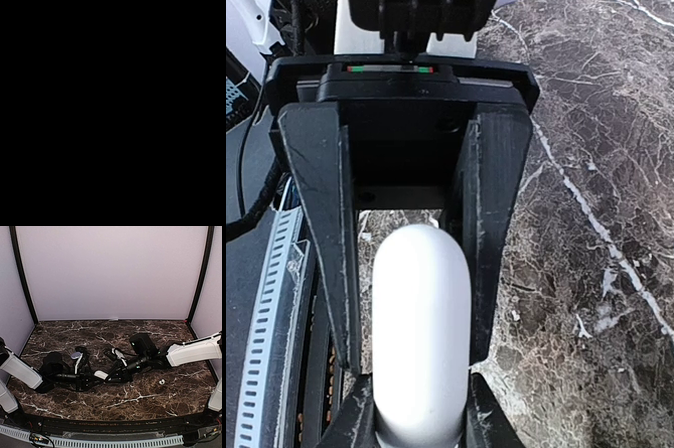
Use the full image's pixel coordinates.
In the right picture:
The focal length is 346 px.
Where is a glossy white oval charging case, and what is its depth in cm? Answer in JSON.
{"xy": [419, 324], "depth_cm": 7.3}
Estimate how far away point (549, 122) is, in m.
0.293
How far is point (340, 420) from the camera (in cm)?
6.7
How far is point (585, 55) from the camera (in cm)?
32.0
